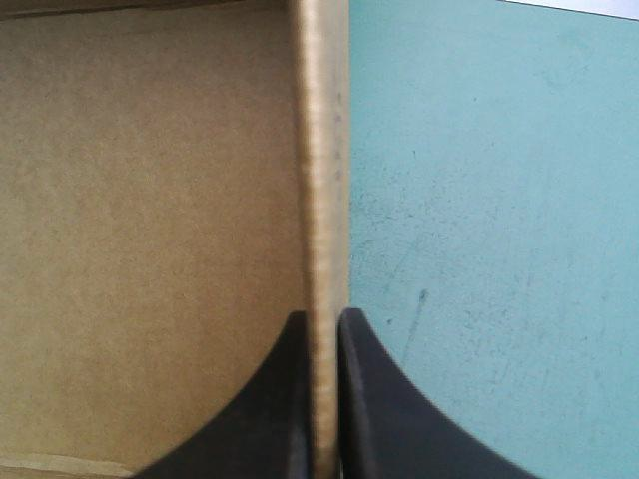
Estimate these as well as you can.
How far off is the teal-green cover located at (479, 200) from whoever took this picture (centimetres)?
It's 46.6 cm away.
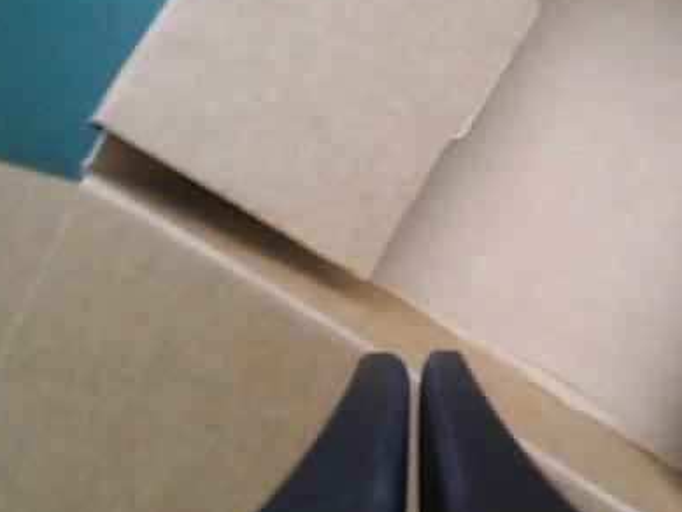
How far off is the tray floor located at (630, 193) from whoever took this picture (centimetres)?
It's 34.3 cm away.
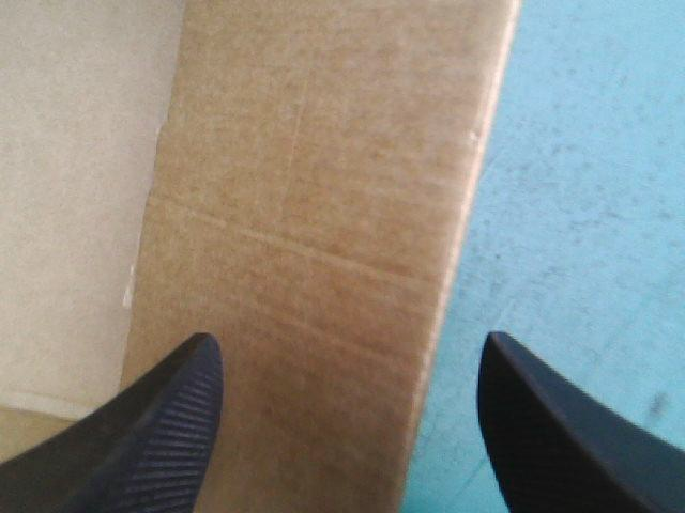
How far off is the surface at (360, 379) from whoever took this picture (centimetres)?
It's 10.7 cm away.
